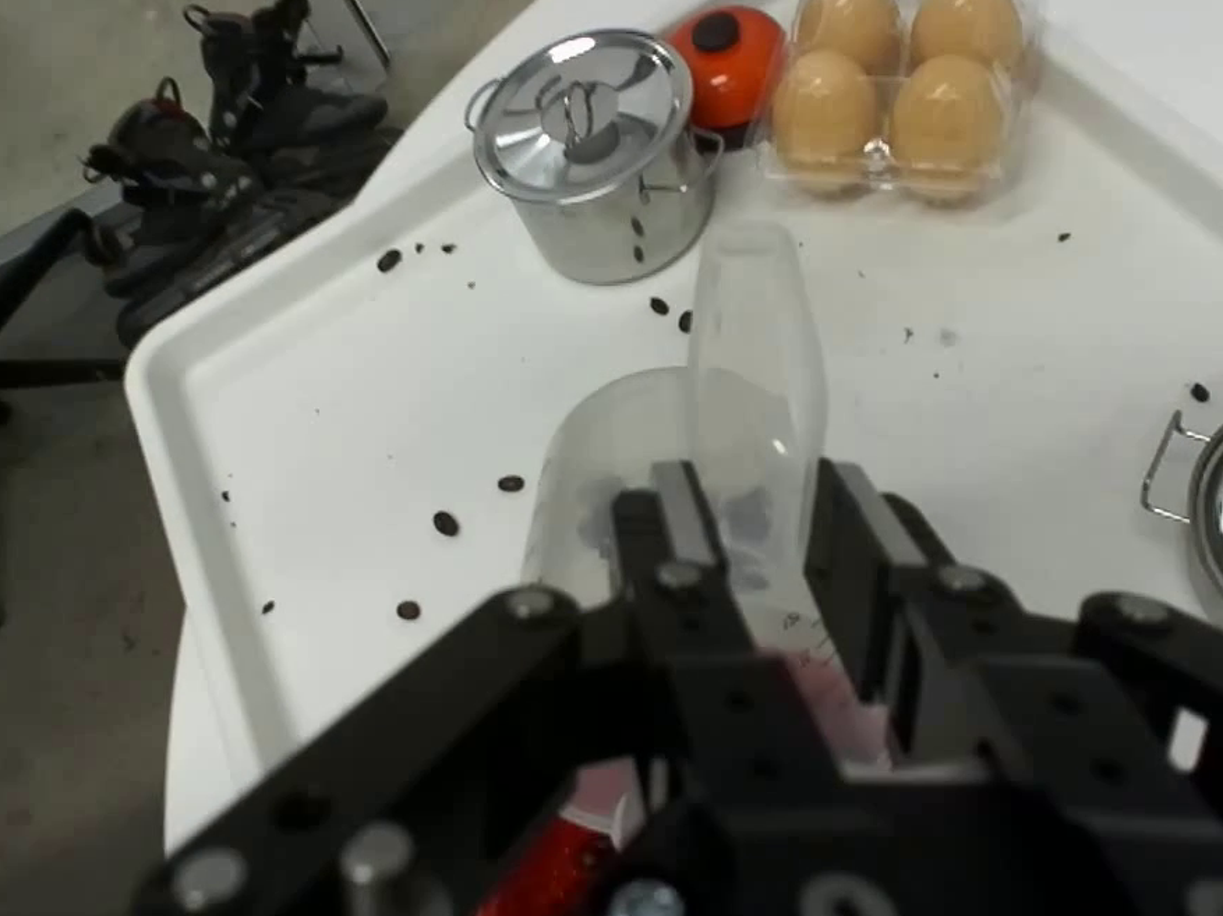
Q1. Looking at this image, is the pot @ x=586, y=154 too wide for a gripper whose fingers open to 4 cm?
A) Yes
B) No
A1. A

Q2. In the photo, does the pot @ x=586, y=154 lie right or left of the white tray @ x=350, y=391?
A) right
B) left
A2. A

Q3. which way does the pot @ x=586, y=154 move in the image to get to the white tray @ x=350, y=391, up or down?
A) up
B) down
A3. B

